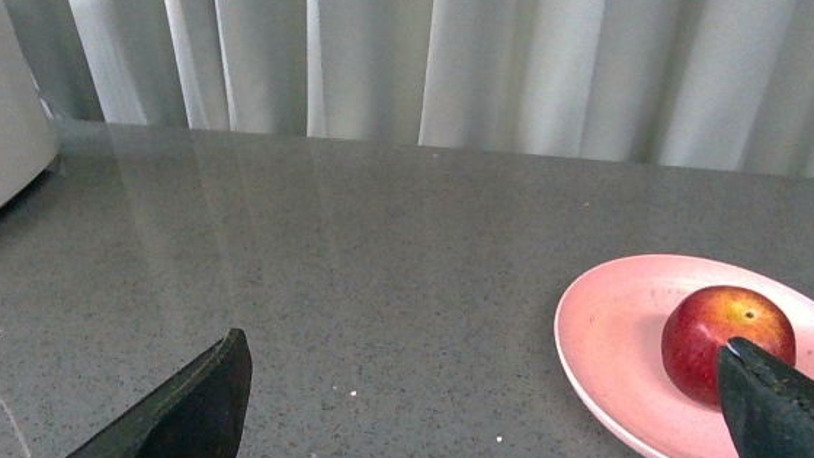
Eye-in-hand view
- Along the line the hand is pointing, how far ahead of the fingertips does the plate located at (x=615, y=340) lie, in centimetres?
- About 26.6 cm.
- Check the distance from my fingertips to the apple. Use centimetres.
- About 31.9 cm.
